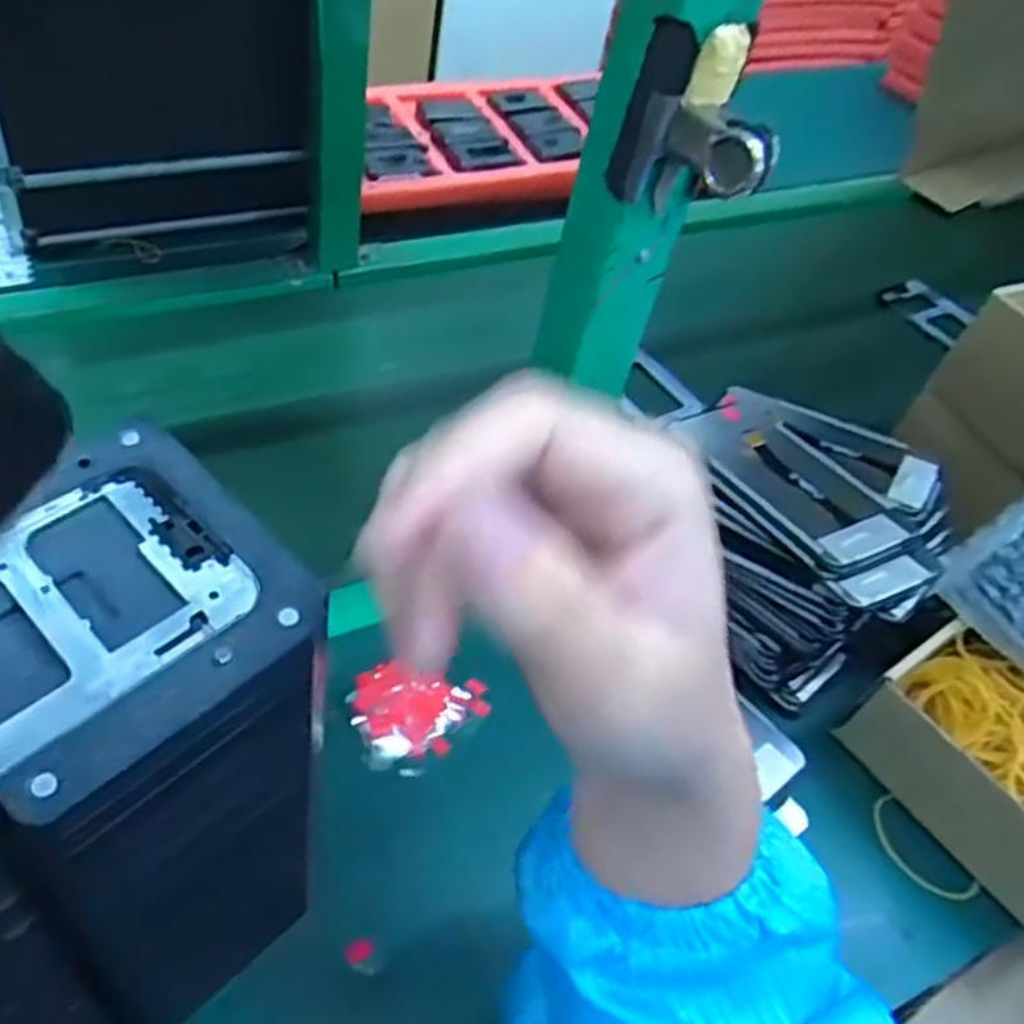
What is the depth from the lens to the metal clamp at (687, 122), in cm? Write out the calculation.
Edges: (659, 17), (658, 210)
Actual span parallel to the image plane ~ 7.9 cm
Span in the image = sqrt((659 - 658)**2 + (210 - 17)**2) = 193 px
Focal length ~ 860 px
Distance = focal length * actual span / span in the image = 860 * 7.9 / 193 = 35.2 cm
